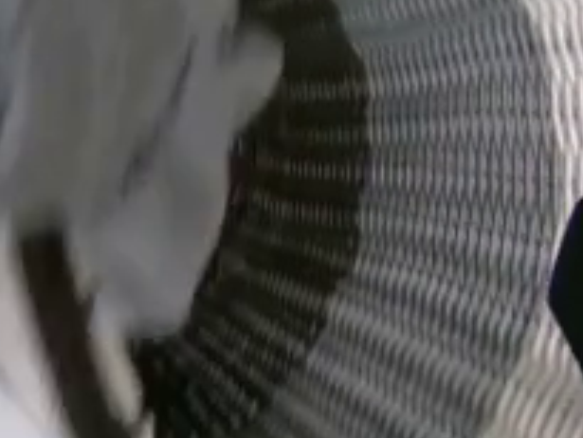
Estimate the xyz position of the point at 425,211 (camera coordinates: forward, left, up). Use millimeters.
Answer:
(589, -80, 4)

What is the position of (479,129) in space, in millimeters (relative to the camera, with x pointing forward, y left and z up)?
(553, -105, 51)

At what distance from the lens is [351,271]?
2.038 ft

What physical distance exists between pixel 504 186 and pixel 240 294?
0.209m

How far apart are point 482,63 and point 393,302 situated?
15.5 centimetres

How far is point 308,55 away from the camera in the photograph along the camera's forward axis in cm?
61.8

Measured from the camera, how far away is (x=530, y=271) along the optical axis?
0.530 m

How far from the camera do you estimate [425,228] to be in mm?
588

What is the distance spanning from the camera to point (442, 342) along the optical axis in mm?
561

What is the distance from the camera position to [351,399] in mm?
585

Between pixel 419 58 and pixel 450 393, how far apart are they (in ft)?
0.649

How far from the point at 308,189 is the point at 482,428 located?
209 mm

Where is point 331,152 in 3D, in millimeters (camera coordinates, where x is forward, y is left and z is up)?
(636, -24, 44)

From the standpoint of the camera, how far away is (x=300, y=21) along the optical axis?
1.990 ft

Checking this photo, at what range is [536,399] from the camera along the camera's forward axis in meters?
0.505

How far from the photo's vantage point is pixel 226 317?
662 mm
